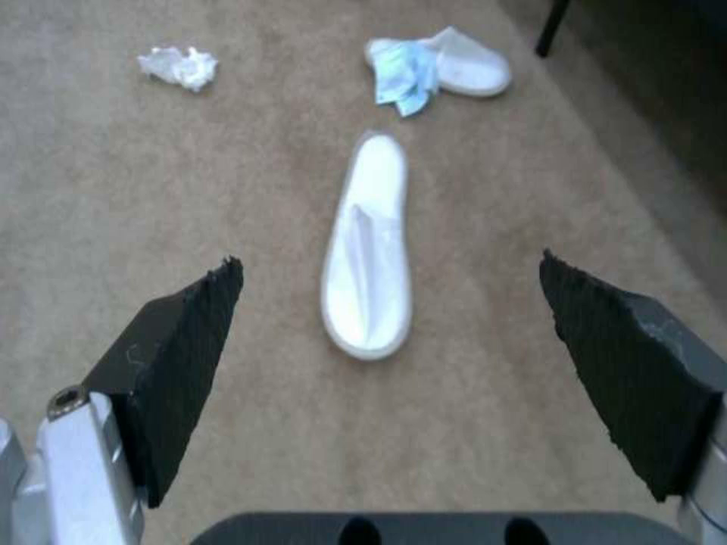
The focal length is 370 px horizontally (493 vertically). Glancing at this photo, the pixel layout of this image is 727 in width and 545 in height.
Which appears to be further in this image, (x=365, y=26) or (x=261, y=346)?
(x=365, y=26)

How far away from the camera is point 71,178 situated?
495 millimetres

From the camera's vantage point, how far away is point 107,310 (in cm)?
42.6

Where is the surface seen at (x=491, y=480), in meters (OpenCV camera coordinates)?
(0.137, 0.169, 0.395)

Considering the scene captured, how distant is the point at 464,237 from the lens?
1.742 ft

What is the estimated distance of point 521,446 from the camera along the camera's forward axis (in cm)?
41.4

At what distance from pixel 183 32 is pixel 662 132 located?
893 millimetres

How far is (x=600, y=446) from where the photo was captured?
1.389 ft

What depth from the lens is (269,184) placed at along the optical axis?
531 mm

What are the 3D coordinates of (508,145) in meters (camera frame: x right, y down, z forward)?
(0.245, -0.161, 0.624)

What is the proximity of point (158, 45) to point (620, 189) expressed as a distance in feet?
2.644

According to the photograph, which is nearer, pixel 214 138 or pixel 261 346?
pixel 261 346

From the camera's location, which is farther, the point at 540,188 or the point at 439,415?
the point at 540,188

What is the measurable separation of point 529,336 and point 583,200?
0.234 meters

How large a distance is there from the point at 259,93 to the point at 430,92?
285 mm

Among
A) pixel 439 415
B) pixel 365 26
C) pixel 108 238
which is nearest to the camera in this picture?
pixel 439 415

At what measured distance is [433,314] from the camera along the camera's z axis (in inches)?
18.58

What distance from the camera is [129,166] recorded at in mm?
515

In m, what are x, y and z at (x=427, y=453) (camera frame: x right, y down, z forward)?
(0.068, 0.149, 0.399)

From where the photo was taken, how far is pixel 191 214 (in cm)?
49.4

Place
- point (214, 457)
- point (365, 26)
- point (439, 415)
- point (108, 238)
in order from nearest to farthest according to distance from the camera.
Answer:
point (214, 457)
point (439, 415)
point (108, 238)
point (365, 26)

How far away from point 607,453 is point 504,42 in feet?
2.007

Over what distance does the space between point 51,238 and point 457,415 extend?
52.2 cm
